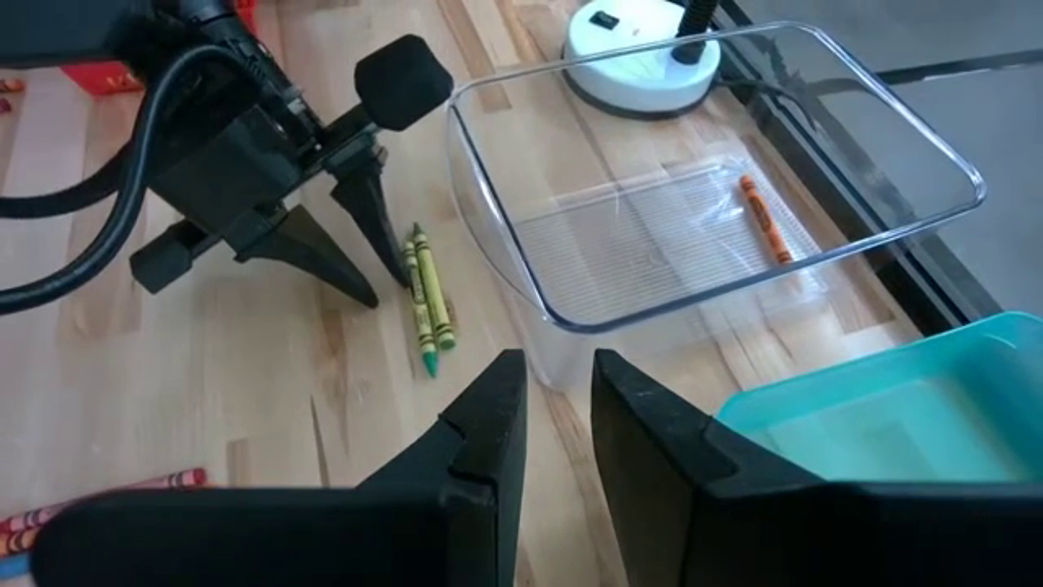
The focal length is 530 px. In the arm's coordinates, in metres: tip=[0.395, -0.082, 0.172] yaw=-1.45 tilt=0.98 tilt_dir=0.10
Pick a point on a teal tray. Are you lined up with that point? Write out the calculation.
Teal tray: at (921, 413)
Spot straight below the gripper: (531, 540)
Error right in the image ≈ 0.219 m
Error up in the image ≈ 0.065 m
Image right, in the arm's axes = (cos(yaw), sin(yaw)) = (cos(-1.45), sin(-1.45)) = (0.121, -0.993)
Image up, in the arm's axes = (-sin(yaw), cos(yaw)) = (0.993, 0.121)
Move = error right · image right + error up · image up = 0.219 · (0.121, -0.993) + 0.065 · (0.993, 0.121) = (0.091, -0.210) m
Goal = tip + move = (0.395, -0.082) + (0.091, -0.210) = (0.486, -0.292) m
Distance to move = √(0.091² + (-0.210)²) = 0.229 m
Lined up (within 0.02 m)? 0.229 ≥ 0.02, so no
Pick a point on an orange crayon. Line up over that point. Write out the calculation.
Orange crayon: at (779, 251)
Spot straight below the gripper: (531, 540)
Error right in the image ≈ 0.167 m
Error up in the image ≈ 0.175 m
Image right, in the arm's axes = (cos(yaw), sin(yaw)) = (cos(-1.45), sin(-1.45)) = (0.121, -0.993)
Image up, in the arm's axes = (-sin(yaw), cos(yaw)) = (0.993, 0.121)
Move = error right · image right + error up · image up = 0.167 · (0.121, -0.993) + 0.175 · (0.993, 0.121) = (0.194, -0.145) m
Goal = tip + move = (0.395, -0.082) + (0.194, -0.145) = (0.589, -0.227) m
Distance to move = √(0.194² + (-0.145)²) = 0.242 m
Already lined up (within 0.02 m)? 0.242 ≥ 0.02, so no
